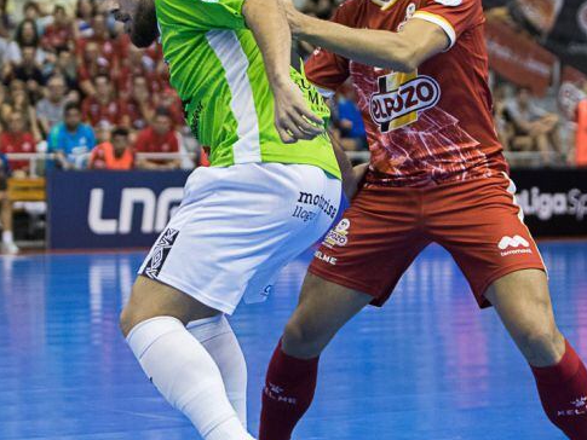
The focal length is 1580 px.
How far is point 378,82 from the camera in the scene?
5.57 metres

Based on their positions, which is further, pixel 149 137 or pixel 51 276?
pixel 149 137

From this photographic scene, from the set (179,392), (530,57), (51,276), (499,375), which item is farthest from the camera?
(530,57)

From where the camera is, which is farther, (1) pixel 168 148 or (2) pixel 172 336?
(1) pixel 168 148

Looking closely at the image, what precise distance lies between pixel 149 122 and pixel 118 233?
71.5 inches

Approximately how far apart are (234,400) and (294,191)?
3.04 ft

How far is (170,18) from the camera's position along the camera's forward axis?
16.7 ft

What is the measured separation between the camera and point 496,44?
25.9m

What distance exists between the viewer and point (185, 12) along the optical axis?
5026 millimetres

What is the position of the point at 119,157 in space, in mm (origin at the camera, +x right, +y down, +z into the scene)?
(-2272, -813, 20546)

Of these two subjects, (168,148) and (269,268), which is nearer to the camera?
(269,268)

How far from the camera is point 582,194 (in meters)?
23.8

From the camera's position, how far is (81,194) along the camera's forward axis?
20202mm

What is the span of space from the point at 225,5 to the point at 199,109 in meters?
0.49

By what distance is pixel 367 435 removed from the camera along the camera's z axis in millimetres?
6975

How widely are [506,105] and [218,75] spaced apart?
1987 cm

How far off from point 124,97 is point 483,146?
16446 mm

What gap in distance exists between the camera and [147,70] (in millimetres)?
22184

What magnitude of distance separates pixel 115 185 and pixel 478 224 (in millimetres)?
15207

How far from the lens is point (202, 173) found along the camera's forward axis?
5.06 meters

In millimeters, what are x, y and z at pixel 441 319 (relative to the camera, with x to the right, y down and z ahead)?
(1119, 756, 11955)

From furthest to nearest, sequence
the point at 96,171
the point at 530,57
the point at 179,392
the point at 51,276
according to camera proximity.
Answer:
the point at 530,57
the point at 96,171
the point at 51,276
the point at 179,392

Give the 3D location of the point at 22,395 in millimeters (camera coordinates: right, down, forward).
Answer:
(-1382, 897, 8066)
